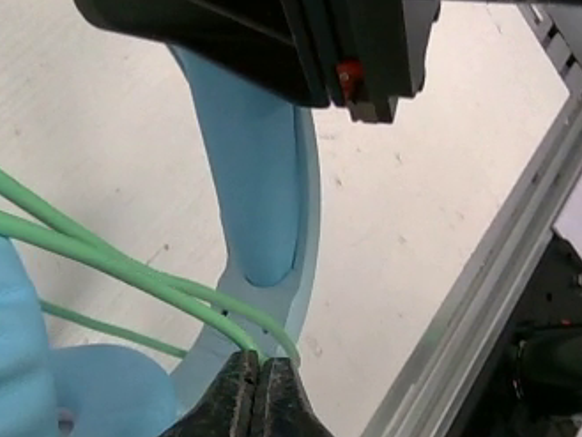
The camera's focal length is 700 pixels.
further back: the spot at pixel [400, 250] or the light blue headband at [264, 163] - the spot at pixel [400, 250]
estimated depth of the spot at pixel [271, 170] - 20.4 cm
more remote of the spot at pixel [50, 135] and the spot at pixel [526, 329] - the spot at pixel [526, 329]
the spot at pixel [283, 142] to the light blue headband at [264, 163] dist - 0.8 cm
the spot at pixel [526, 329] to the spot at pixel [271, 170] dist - 32.3 cm
